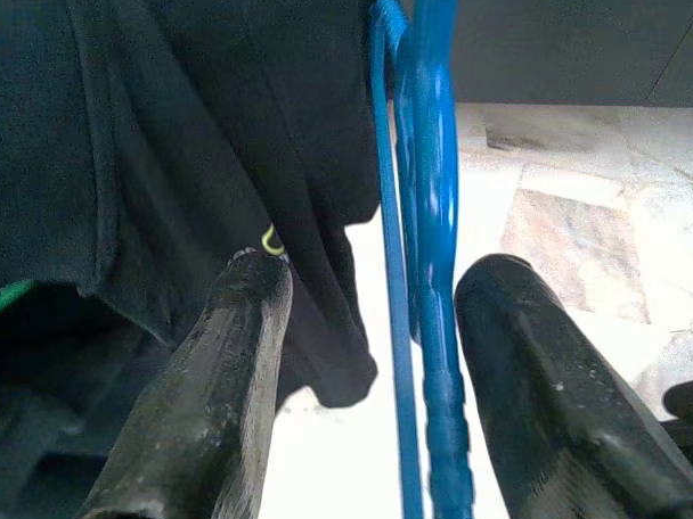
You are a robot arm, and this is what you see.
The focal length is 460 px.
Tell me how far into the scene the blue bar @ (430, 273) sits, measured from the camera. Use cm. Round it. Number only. 10
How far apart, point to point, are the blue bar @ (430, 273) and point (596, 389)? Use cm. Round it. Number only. 4
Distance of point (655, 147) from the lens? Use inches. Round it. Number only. 39
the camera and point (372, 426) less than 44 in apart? yes
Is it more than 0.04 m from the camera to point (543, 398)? yes
